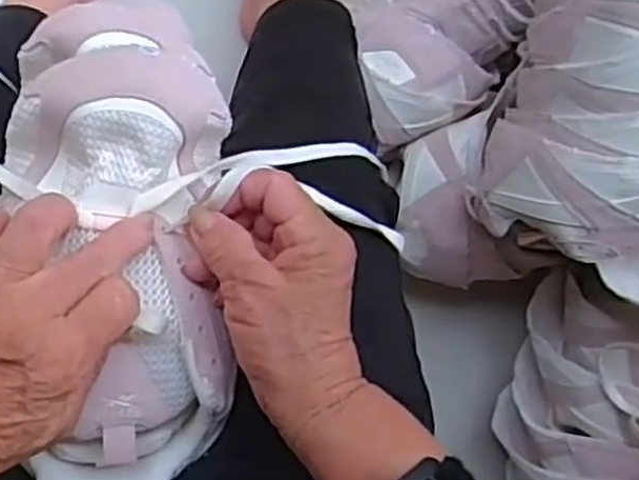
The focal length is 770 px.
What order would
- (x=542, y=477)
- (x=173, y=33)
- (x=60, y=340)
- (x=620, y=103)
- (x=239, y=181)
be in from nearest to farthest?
(x=60, y=340), (x=239, y=181), (x=173, y=33), (x=620, y=103), (x=542, y=477)

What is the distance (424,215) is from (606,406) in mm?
220

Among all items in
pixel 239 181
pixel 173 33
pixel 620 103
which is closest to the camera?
pixel 239 181

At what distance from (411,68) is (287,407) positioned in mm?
399

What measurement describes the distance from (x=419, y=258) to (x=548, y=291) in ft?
0.42

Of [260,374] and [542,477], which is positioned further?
[542,477]

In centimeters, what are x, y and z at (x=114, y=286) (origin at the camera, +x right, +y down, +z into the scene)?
(-8.6, 2.0, 31.9)

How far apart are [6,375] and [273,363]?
0.11 meters

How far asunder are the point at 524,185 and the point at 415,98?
0.13 metres

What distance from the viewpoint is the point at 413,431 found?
326 millimetres

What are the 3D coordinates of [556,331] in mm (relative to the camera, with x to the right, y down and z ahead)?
(214, 83, 717)

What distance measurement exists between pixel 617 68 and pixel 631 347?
244mm

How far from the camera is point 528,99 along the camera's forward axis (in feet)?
2.00

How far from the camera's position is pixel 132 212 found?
0.36 metres

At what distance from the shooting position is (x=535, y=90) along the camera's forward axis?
23.64 inches

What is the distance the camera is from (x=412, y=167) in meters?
0.67

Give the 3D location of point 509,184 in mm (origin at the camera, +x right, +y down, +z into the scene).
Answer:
(140, -41, 586)

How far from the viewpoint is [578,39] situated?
1.839ft

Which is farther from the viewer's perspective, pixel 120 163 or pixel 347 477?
pixel 120 163

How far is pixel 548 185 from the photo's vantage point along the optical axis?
0.56m

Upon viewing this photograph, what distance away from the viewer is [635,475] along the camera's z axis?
0.65 meters

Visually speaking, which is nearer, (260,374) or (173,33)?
(260,374)

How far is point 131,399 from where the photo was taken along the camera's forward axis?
1.177 ft
